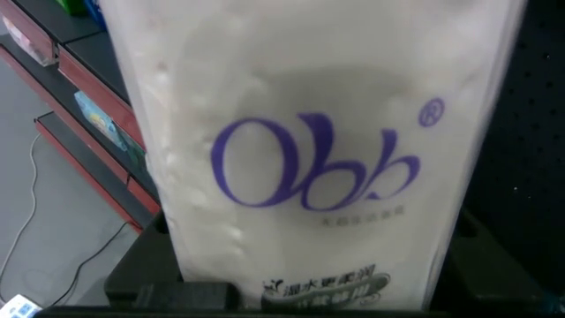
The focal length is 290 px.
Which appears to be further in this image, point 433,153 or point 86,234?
point 86,234

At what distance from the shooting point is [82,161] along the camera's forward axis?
1203mm

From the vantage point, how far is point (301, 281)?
0.064 metres

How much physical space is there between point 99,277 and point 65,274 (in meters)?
0.127

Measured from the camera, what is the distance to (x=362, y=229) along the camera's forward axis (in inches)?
2.35

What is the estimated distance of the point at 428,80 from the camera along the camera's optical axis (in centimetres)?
4.9

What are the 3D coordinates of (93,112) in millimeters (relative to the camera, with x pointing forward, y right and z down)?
(832, -544, -125)

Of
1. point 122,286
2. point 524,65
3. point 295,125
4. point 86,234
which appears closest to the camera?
point 295,125

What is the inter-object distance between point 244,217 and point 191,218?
12 millimetres

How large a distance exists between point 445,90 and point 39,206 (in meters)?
1.588

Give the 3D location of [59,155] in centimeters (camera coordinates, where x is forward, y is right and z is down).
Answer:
(135.5, -104.4, -0.5)

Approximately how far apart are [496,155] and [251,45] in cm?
47.4

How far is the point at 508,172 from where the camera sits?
40.6cm

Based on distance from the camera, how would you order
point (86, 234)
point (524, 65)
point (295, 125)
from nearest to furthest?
point (295, 125), point (524, 65), point (86, 234)

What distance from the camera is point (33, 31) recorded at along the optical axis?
53.8 cm

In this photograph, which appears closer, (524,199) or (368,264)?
(368,264)

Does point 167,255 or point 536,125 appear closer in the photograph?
point 167,255

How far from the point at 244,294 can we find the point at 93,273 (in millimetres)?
1320

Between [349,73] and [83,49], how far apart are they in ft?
2.006

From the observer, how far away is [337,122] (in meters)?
0.049

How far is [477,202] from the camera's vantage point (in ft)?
1.421

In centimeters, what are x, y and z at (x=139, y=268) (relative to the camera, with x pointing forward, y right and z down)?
(7.5, -3.7, 2.9)

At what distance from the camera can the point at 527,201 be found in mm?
403
